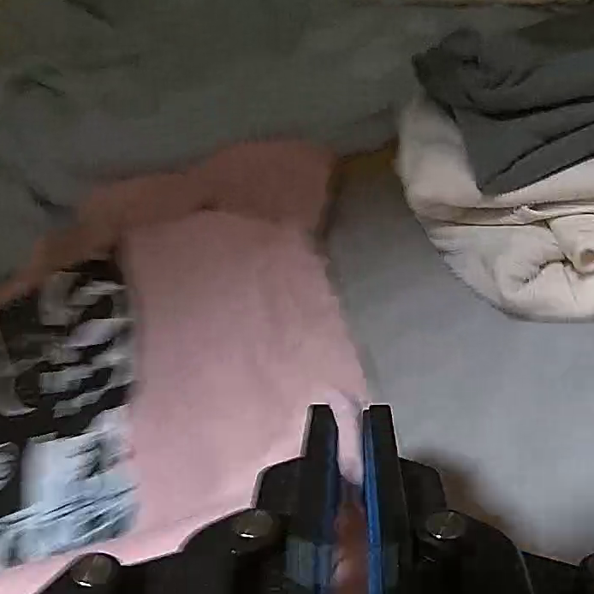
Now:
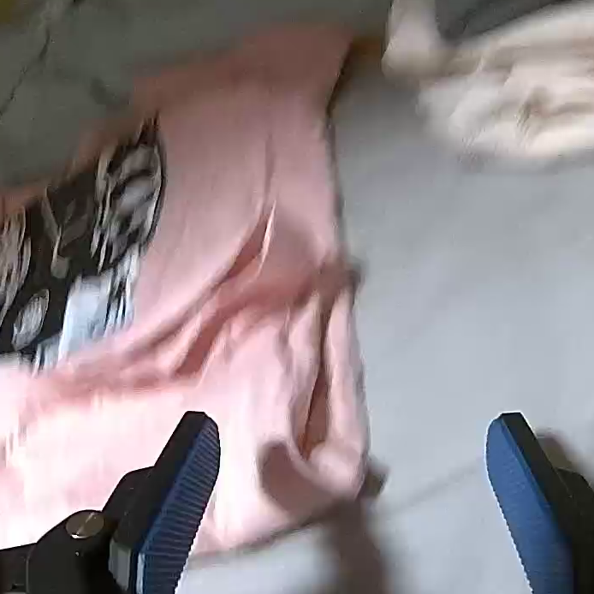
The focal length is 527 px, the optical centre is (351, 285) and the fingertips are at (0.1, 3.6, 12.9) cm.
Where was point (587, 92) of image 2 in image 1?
out of view
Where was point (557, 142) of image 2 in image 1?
out of view
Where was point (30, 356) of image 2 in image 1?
out of view
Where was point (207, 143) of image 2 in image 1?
[188, 281]
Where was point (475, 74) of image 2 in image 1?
[508, 221]
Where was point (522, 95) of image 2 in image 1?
[568, 251]
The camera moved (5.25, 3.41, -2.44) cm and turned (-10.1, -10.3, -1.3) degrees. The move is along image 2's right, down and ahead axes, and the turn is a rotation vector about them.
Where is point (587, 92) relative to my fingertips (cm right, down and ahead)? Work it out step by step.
Match in image 1: out of view, so can't triangulate
Estimated depth ≈ 19.1 cm
Right of the camera ≈ 9.7 cm
Down from the camera ≈ -7.9 cm
From the fingertips = (right, down, depth) - fingertips = (9.7, -7.9, 19.1) - (0.1, 3.6, 12.9) = (9.6, -11.5, 6.2) cm
Between the fingers? no
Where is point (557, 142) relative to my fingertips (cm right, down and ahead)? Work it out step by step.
Match in image 1: out of view, so can't triangulate
Estimated depth ≈ 20.1 cm
Right of the camera ≈ 8.5 cm
Down from the camera ≈ -5.9 cm
From the fingertips = (right, down, depth) - fingertips = (8.5, -5.9, 20.1) - (0.1, 3.6, 12.9) = (8.4, -9.5, 7.2) cm
Between the fingers? no
